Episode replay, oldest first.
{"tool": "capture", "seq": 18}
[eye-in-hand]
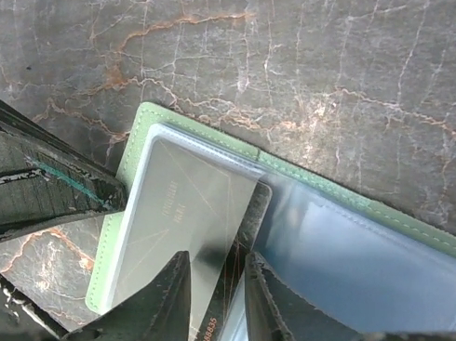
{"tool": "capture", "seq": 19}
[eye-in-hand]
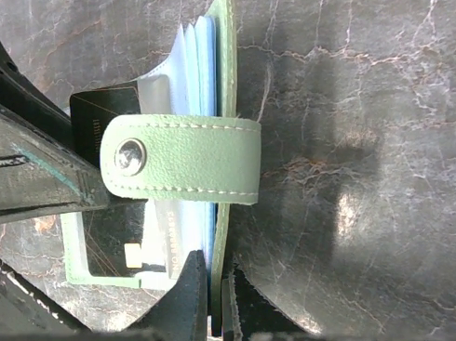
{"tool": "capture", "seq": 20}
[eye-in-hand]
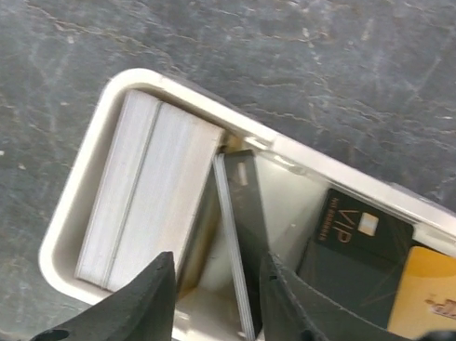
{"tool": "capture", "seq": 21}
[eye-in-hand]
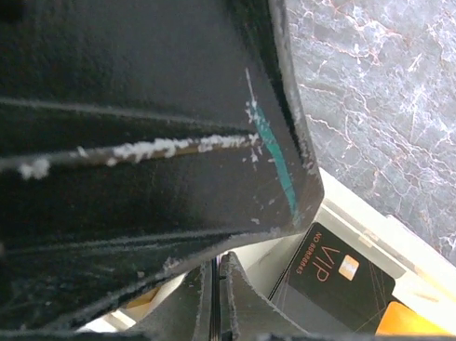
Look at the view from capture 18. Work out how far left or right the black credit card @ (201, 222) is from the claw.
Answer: 0.006 m to the left
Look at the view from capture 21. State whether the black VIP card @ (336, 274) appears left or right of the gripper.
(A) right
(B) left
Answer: (A) right
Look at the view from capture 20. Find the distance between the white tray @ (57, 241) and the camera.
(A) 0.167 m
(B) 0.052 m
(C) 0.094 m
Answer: (A) 0.167 m
